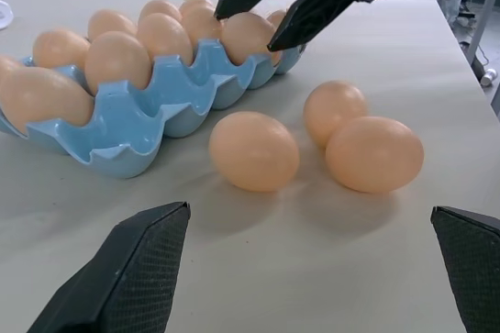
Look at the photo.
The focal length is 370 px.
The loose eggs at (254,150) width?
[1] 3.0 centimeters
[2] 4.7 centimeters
2
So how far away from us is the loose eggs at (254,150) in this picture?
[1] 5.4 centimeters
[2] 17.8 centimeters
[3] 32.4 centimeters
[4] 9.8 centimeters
2
